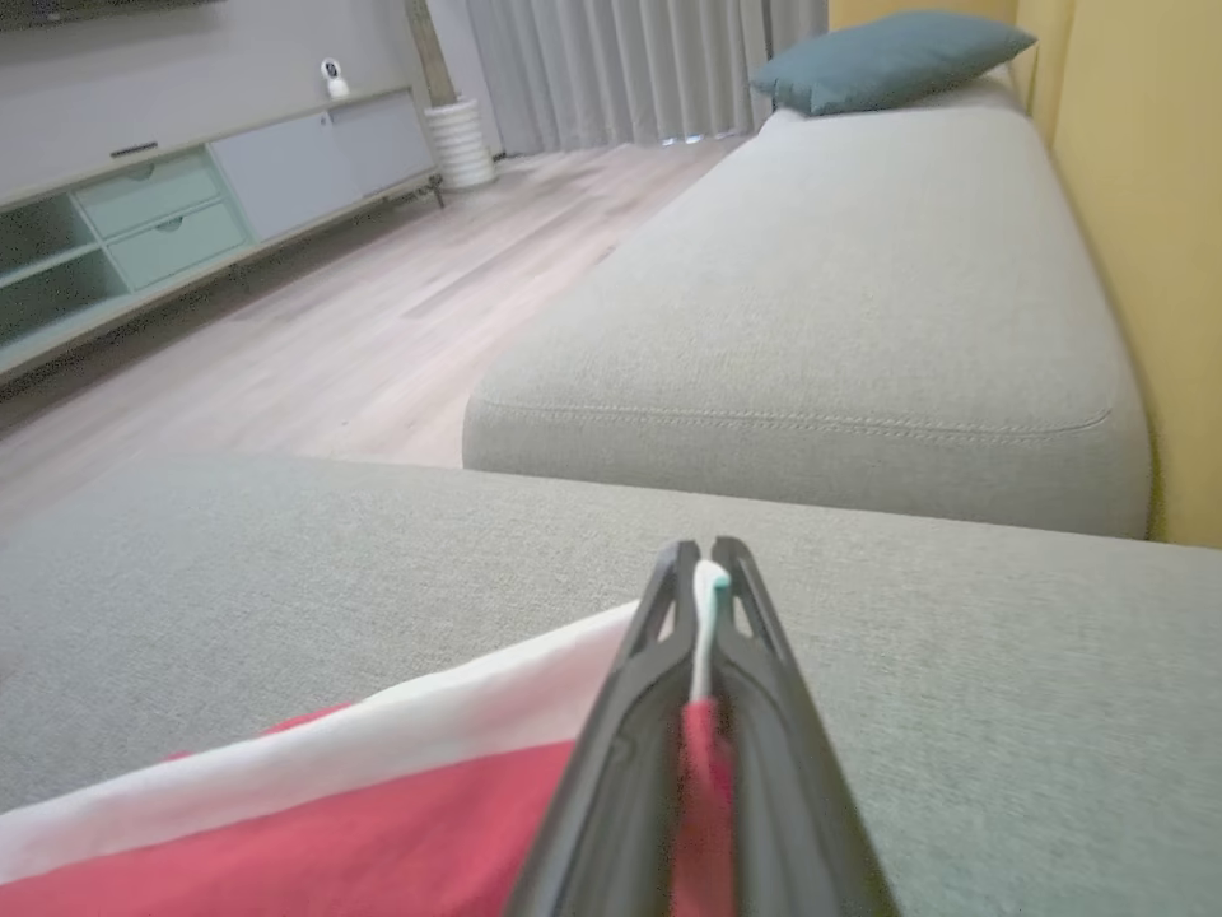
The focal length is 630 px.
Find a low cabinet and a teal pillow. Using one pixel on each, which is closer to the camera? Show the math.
Low cabinet: at (136, 218), depth ~ 175.0 cm
Teal pillow: at (887, 56), depth ~ 124.7 cm
Comparison: 124.7 < 175.0
Closer to the camera: teal pillow
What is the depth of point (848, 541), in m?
0.295
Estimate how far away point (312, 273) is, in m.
2.281
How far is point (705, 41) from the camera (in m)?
3.041
